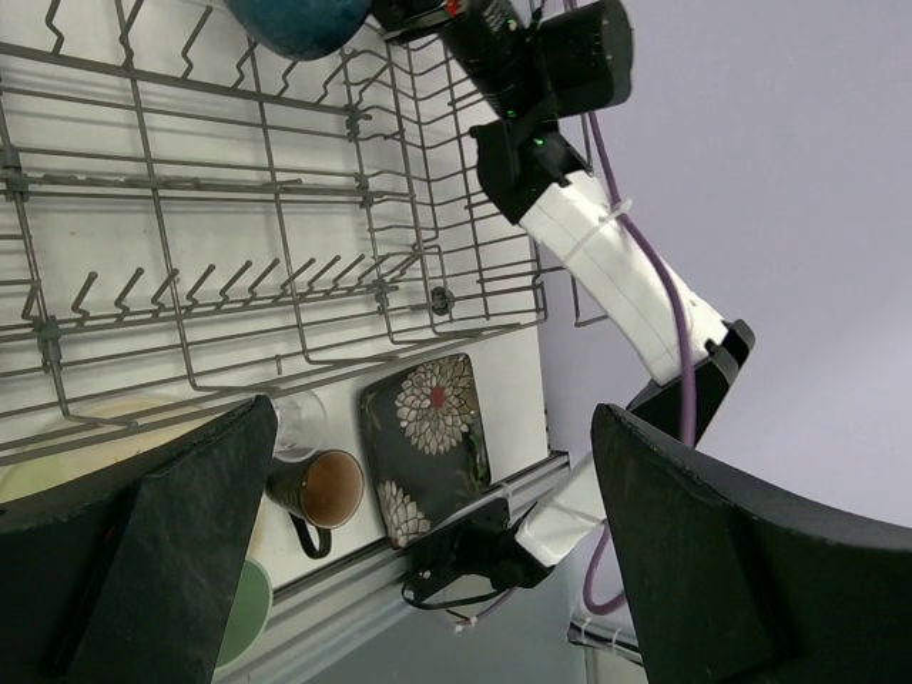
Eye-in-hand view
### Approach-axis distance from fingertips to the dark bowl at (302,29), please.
about 29.1 cm

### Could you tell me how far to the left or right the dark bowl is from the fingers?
left by 9.3 cm

